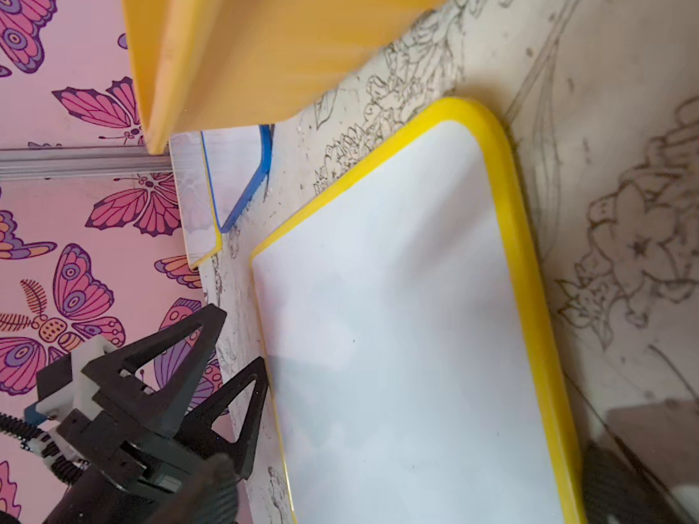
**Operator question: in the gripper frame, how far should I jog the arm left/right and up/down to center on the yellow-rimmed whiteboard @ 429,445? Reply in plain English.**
The sideways and vertical offset from the gripper's axis to the yellow-rimmed whiteboard @ 429,445 is 0.6 centimetres right and 3.8 centimetres down.

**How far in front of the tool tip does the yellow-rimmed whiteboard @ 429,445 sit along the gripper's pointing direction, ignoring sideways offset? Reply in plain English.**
The approach depth from the fingertips to the yellow-rimmed whiteboard @ 429,445 is about 3.9 centimetres.

